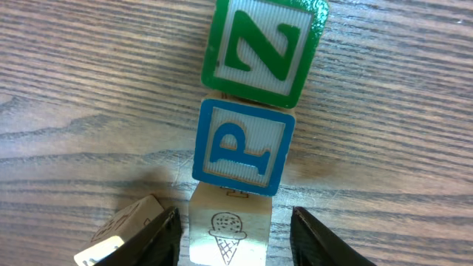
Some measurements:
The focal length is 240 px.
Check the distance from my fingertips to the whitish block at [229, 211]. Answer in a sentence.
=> The Euclidean distance from the gripper fingertips to the whitish block at [229, 211] is 0.9 cm.
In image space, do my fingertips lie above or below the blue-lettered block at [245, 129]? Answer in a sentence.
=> The fingertips appear below the blue-lettered block at [245, 129] in the 2D image.
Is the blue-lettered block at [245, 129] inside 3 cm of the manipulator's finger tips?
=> No
